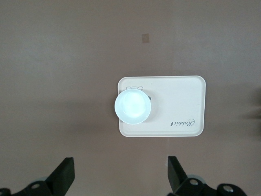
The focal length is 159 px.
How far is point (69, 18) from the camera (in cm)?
53.2
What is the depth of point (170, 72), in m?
0.55
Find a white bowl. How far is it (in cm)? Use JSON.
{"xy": [132, 107], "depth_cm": 55.5}
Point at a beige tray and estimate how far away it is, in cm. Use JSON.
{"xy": [183, 106], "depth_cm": 56.4}
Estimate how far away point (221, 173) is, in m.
0.60
